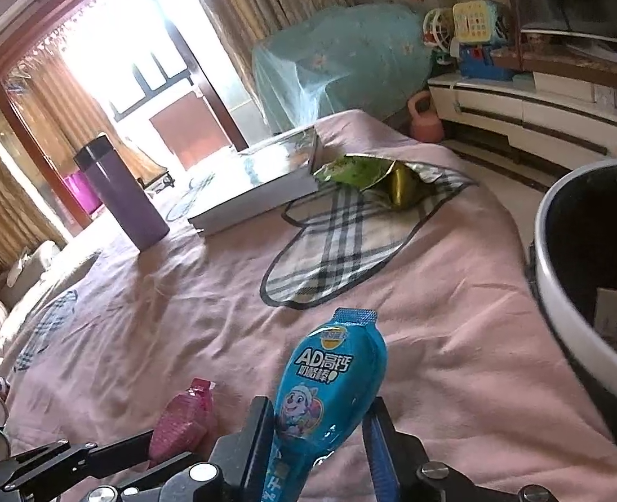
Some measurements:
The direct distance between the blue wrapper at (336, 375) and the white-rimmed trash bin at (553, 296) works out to 103mm.
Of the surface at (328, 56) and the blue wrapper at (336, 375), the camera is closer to the blue wrapper at (336, 375).
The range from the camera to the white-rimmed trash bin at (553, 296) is 124mm.
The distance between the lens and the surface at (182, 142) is 3448mm.
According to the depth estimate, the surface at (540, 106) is 865mm from the camera.
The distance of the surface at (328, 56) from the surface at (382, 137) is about 1343mm.
